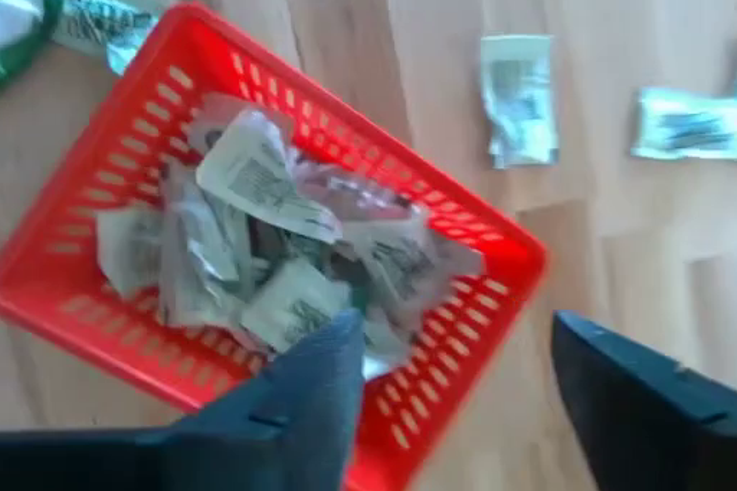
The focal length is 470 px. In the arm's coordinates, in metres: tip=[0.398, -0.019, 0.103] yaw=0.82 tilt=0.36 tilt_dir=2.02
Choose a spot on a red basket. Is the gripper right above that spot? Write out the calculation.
Red basket: at (45, 288)
Spot straight below the gripper: (417, 286)
Gap right in the image ≈ -0.129 m
Gap up in the image ≈ 0.004 m
Image right, in the arm's axes = (cos(yaw), sin(yaw)) = (cos(0.82), sin(0.82)) = (0.682, 0.731)
Image up, in the arm's axes = (-sin(yaw), cos(yaw)) = (-0.731, 0.682)
Move = gap right × image right + gap up × image up = -0.129 × (0.682, 0.731) + 0.004 × (-0.731, 0.682) = (-0.091, -0.092) m
Target = tip + move = (0.398, -0.019) + (-0.091, -0.092) = (0.307, -0.111) m
Distance to move = √((-0.091)² + (-0.092)²) = 0.129 m
Lined up (within 0.02 m)? 0.129 ≥ 0.02, so no
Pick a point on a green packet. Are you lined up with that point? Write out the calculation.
Green packet: at (3, 17)
Spot straight below the gripper: (417, 286)
Gap right in the image ≈ -0.160 m
Gap up in the image ≈ 0.106 m
Image right, in the arm's axes = (cos(yaw), sin(yaw)) = (cos(0.82), sin(0.82)) = (0.682, 0.731)
Image up, in the arm's axes = (-sin(yaw), cos(yaw)) = (-0.731, 0.682)
Move = gap right × image right + gap up × image up = -0.160 × (0.682, 0.731) + 0.106 × (-0.731, 0.682) = (-0.187, -0.045) m
Target = tip + move = (0.398, -0.019) + (-0.187, -0.045) = (0.211, -0.064) m
Distance to move = √((-0.187)² + (-0.045)²) = 0.192 m
Lined up (within 0.02 m)? 0.192 ≥ 0.02, so no
